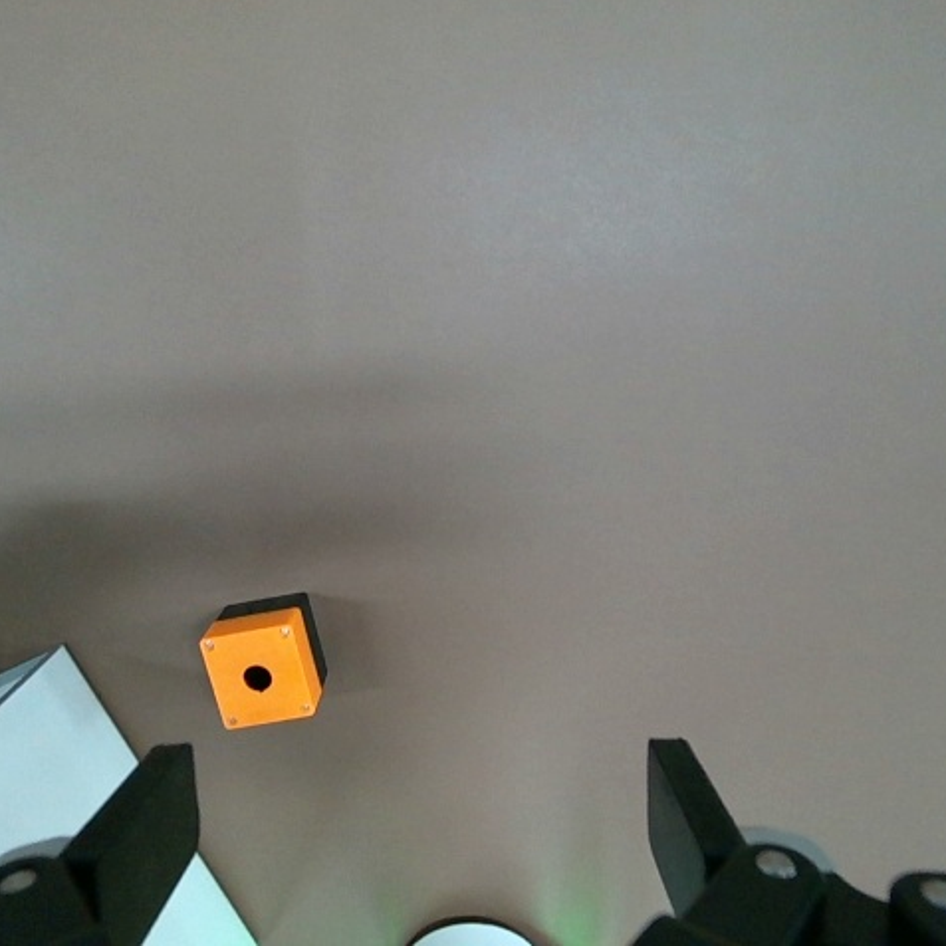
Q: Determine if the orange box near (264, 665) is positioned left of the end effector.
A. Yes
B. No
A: A
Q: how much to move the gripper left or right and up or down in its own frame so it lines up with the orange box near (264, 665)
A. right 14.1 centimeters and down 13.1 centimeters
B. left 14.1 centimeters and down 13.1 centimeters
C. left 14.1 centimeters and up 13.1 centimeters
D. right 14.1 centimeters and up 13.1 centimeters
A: B
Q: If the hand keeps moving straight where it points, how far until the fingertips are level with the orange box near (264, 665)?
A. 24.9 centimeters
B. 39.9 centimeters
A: B
